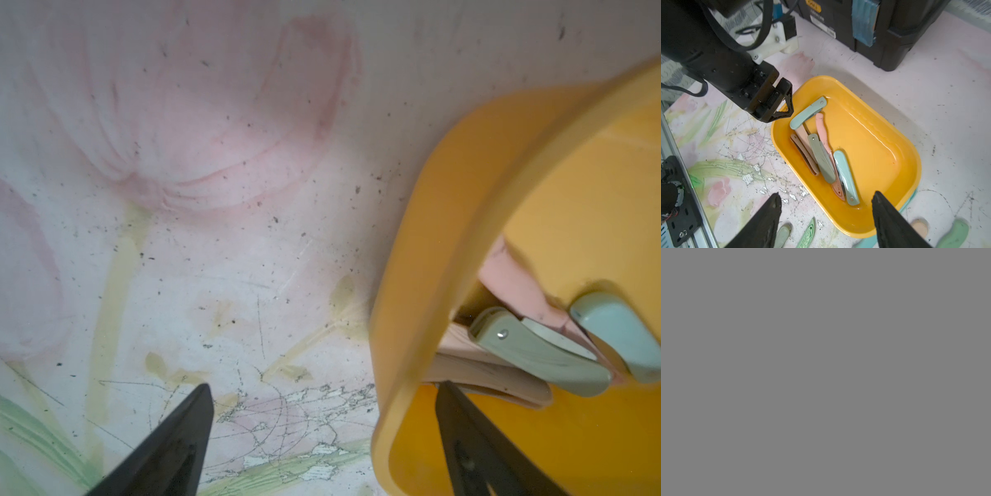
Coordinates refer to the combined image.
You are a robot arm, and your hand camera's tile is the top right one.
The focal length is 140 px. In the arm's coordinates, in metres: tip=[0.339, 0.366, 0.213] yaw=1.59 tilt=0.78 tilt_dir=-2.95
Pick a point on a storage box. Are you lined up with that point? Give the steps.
Storage box: pixel (874, 137)
Going straight down, the gripper lands at: (841, 180)
Gap right in the picture ≈ 0.069 m
Gap up in the picture ≈ 0.077 m
Picture right, in the arm's axes = (cos(yaw), sin(yaw)) = (cos(1.59), sin(1.59)) = (-0.019, 1.000)
Picture up, in the arm's axes = (-sin(yaw), cos(yaw)) = (-1.000, -0.019)
Move = gap right × picture right + gap up × picture up = 0.069 × (-0.019, 1.000) + 0.077 × (-1.000, -0.019) = (-0.078, 0.068) m
New position = tip + move = (0.339, 0.366) + (-0.078, 0.068) = (0.261, 0.434) m
Distance to move = √((-0.078)² + 0.068²) = 0.103 m
Lined up (within 0.02 m)? 0.103 ≥ 0.02, so no
